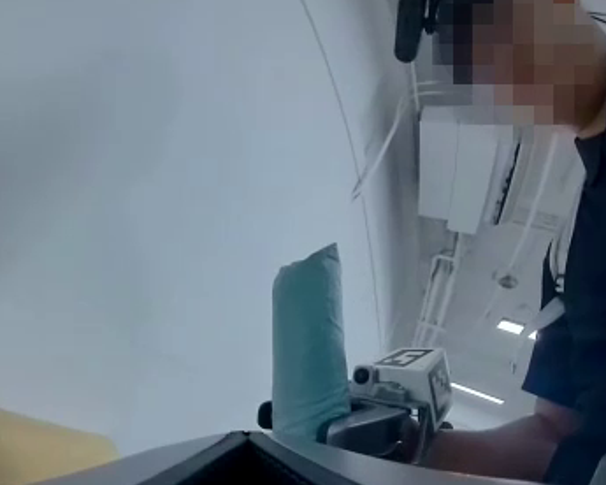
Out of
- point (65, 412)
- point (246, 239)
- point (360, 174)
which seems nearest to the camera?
point (65, 412)

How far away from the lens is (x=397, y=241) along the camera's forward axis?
259.9cm

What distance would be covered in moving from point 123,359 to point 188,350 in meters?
0.184

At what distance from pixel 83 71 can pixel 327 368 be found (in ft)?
1.921

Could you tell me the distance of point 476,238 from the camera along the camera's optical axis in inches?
118.73

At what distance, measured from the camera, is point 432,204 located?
2.138m

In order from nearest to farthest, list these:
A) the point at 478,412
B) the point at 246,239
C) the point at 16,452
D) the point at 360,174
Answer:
the point at 16,452 → the point at 246,239 → the point at 360,174 → the point at 478,412

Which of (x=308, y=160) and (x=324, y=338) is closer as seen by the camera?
(x=324, y=338)

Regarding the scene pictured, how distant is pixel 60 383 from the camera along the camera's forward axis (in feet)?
1.038

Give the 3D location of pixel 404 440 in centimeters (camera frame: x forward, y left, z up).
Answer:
(18.2, -9.3, -15.8)

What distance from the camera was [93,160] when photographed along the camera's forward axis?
37.9 cm

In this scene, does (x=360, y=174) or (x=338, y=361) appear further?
(x=360, y=174)

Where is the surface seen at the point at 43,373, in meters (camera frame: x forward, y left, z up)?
(0.290, 0.459, -0.218)

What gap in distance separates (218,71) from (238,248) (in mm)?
464

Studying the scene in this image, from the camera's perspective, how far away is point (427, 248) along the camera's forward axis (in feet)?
10.014

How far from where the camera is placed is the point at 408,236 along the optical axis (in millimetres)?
3035

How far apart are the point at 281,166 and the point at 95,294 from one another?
0.654 metres

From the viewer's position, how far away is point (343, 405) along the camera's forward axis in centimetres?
17.8

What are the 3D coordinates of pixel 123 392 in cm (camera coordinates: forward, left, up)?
(43.6, 39.3, -32.8)

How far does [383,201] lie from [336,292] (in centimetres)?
185.4

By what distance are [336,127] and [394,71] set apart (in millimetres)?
1084

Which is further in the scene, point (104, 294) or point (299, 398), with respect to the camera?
point (104, 294)

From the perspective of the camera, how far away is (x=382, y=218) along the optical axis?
6.436ft
